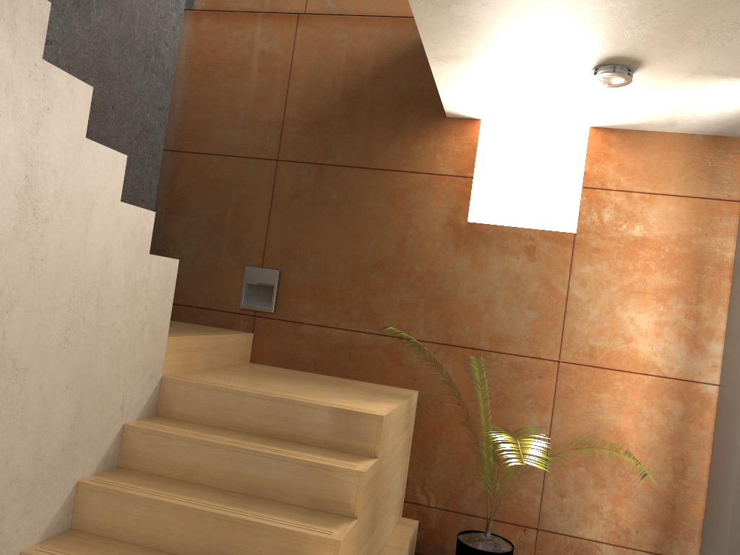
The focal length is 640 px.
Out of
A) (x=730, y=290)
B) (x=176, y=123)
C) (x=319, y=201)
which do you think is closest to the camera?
(x=730, y=290)

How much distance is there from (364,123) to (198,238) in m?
1.26

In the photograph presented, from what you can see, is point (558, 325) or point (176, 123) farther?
point (176, 123)

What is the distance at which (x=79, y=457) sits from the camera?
2.43 meters

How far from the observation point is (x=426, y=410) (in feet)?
12.0

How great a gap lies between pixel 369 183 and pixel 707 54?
74.6 inches

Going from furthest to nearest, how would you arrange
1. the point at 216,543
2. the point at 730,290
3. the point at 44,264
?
the point at 730,290, the point at 216,543, the point at 44,264

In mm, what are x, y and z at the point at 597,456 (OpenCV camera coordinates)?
(1220, 960, 3441)

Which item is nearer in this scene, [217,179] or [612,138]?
[612,138]

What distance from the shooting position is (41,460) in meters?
2.23

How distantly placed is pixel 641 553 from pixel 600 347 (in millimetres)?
1092

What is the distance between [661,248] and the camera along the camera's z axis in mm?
3442

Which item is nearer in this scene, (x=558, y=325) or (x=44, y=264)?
(x=44, y=264)

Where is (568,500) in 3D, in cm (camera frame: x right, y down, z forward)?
(107, 120, 346)

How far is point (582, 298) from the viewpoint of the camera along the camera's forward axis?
3514mm

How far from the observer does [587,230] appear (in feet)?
11.6

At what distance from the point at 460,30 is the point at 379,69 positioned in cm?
134

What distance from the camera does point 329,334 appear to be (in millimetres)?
3815

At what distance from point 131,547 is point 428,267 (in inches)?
82.8

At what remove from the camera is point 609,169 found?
3.53 metres

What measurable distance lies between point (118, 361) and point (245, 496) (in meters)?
0.74

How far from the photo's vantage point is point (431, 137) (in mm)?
3760

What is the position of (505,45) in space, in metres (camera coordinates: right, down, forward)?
(0.56, -0.97, 2.67)
